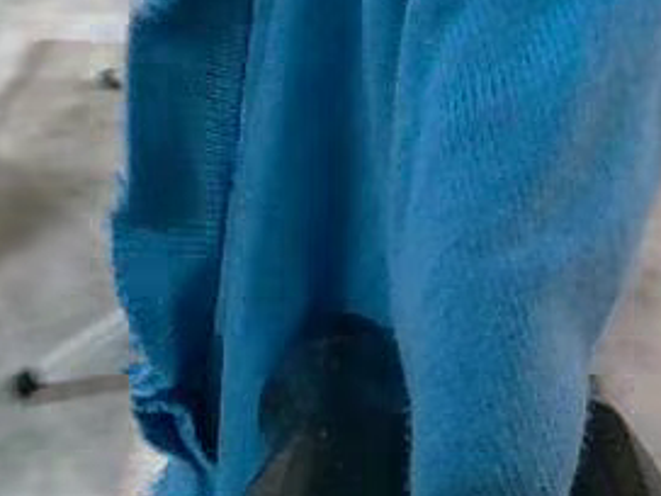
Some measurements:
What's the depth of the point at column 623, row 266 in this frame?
Maybe 6.7 centimetres.
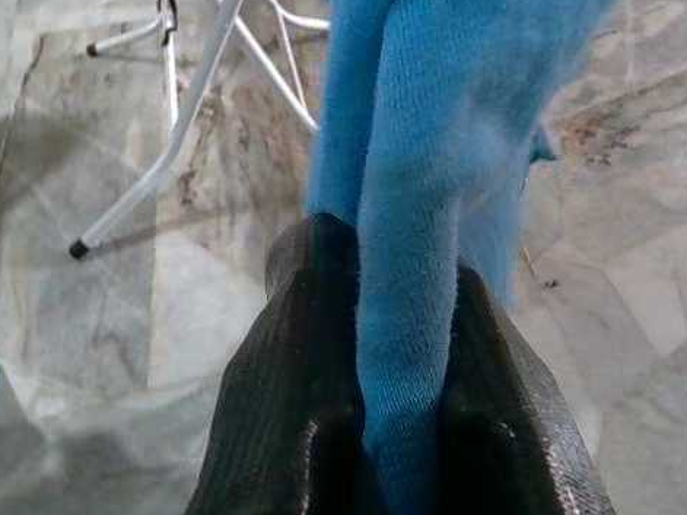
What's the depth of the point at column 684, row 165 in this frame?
Maybe 114.1 centimetres.
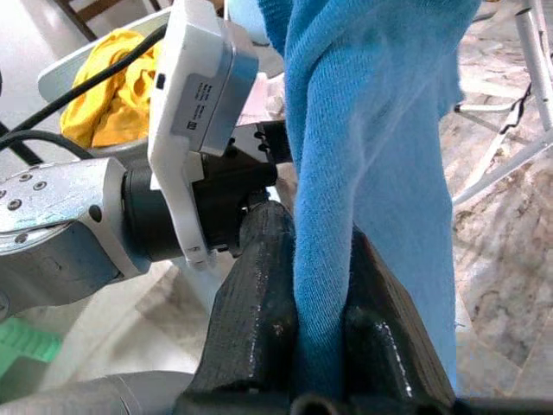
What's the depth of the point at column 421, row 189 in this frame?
Maybe 15.2 centimetres.
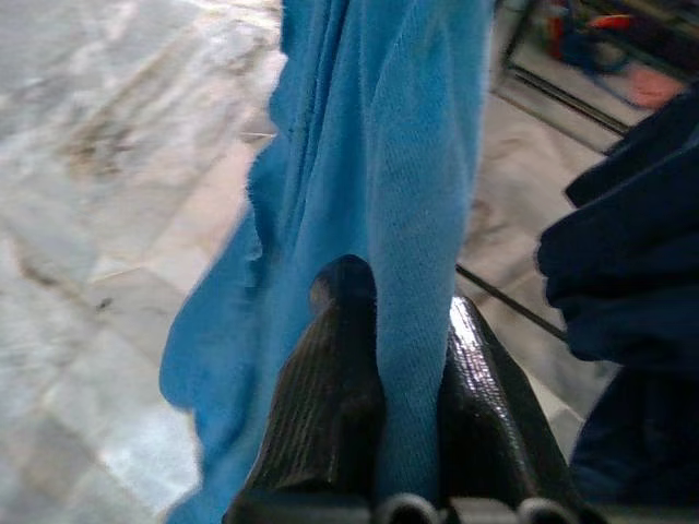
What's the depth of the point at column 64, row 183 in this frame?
Maybe 91.3 centimetres.
